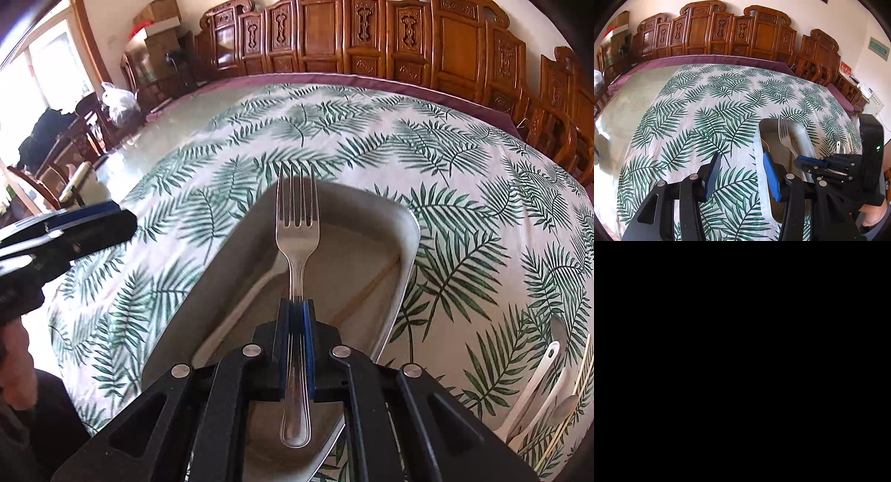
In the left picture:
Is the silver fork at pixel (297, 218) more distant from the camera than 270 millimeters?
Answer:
No.
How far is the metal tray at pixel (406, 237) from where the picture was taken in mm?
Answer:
156 millimeters.
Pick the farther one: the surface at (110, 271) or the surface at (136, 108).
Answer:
The surface at (136, 108).
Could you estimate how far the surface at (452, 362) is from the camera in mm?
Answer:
130 millimeters.
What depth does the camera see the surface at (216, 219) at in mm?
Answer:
248 millimeters.
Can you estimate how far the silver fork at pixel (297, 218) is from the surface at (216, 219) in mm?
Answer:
134 millimeters.
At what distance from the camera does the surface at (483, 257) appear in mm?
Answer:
170 millimeters.
